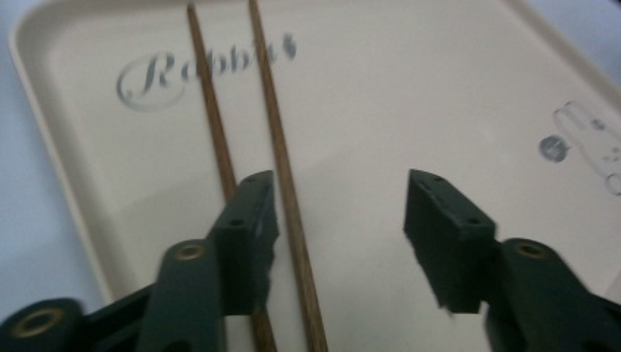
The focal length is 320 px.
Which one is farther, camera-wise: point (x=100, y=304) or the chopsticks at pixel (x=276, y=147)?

chopsticks at pixel (x=276, y=147)

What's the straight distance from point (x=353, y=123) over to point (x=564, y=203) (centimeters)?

14.3

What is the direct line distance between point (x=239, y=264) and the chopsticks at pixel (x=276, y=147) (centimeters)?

8.8

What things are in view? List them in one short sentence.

There are two thin brown sticks, a pale tray with printed decoration, a light bluish surface and a dark two-jawed gripper.

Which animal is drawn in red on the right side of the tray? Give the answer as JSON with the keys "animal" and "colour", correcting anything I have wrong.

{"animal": "rabbit", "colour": "grey, not red"}

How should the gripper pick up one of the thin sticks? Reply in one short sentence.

Close the jaws gently across the stick's narrow width, keeping clear of the surface beneath it.

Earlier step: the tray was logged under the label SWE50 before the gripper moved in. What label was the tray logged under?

SWE50

